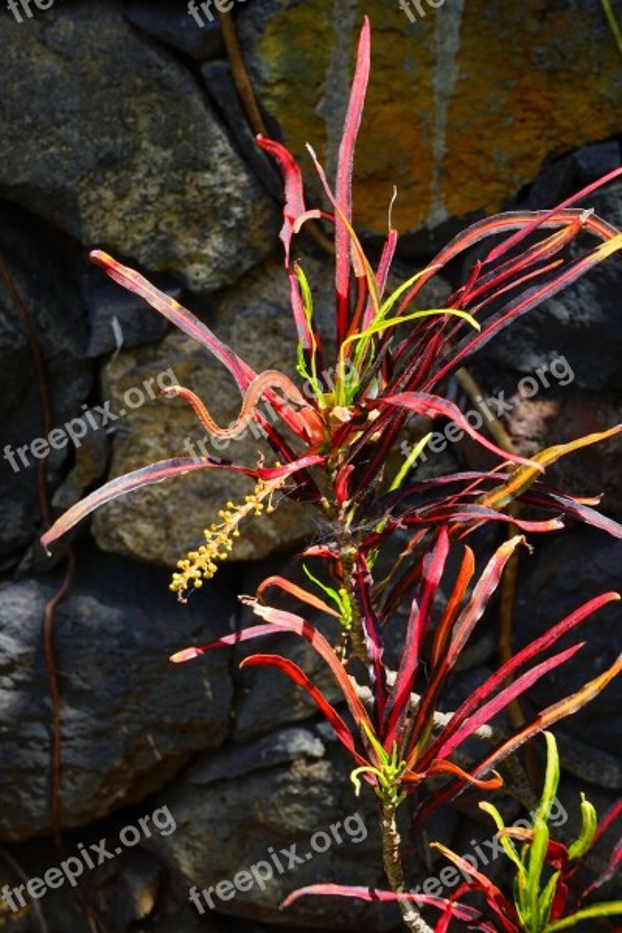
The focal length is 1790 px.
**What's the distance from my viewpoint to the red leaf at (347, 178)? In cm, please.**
115.0

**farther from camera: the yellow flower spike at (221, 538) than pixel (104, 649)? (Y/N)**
N

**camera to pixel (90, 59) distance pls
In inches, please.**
59.9

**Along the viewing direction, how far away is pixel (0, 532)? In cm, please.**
167.3

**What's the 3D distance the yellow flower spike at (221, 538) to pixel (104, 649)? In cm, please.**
65.1

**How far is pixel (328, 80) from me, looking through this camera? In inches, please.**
60.1

